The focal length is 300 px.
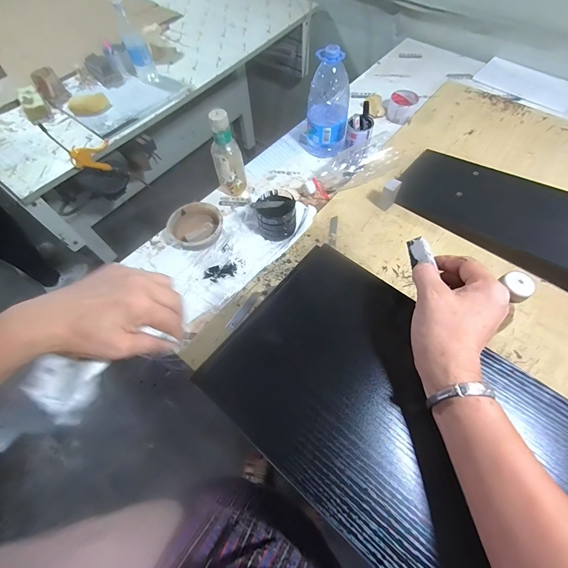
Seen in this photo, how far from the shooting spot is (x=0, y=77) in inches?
42.84

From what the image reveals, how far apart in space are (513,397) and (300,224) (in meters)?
0.550

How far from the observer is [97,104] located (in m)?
0.974

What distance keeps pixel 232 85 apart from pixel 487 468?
2043 mm

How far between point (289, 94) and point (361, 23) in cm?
55.9

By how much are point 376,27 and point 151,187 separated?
4.961 feet

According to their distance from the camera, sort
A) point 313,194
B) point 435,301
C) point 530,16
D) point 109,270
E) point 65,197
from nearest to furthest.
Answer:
point 435,301
point 109,270
point 313,194
point 530,16
point 65,197

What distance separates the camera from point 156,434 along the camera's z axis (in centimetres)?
139.2

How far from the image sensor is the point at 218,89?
5.505ft

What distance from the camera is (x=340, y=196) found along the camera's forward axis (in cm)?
77.2

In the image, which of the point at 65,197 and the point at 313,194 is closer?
the point at 313,194

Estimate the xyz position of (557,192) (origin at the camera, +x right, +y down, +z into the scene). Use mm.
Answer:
(627, -209, 680)

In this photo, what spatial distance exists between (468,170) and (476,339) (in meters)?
0.709

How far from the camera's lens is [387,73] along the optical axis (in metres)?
1.066

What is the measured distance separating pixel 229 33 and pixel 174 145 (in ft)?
1.994

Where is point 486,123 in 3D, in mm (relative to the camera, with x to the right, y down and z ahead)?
(615, -488, 903)

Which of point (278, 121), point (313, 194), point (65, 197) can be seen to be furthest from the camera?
point (278, 121)

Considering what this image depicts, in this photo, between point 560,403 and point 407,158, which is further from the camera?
point 407,158

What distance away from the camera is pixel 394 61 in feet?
3.629

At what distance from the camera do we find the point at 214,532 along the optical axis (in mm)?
269

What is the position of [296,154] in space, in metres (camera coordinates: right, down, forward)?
(0.038, -0.386, 0.887)

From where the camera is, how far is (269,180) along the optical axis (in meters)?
0.836

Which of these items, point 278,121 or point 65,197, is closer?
point 65,197
